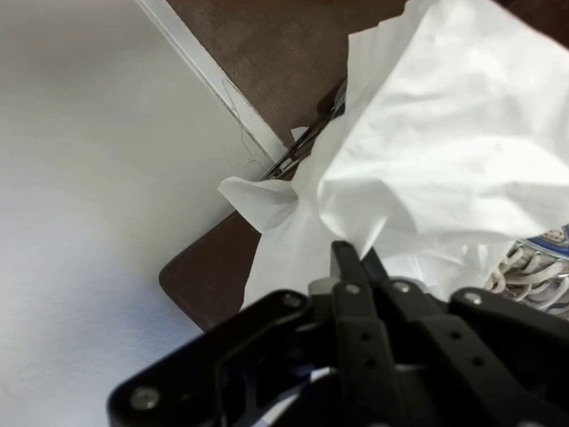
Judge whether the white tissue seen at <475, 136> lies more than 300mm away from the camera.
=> Nope
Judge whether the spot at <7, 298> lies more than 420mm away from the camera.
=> Yep
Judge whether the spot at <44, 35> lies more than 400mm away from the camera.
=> Yep
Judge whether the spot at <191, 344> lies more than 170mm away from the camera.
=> Nope
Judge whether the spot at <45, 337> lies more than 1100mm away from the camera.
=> Nope
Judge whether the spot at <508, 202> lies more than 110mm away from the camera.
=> Yep
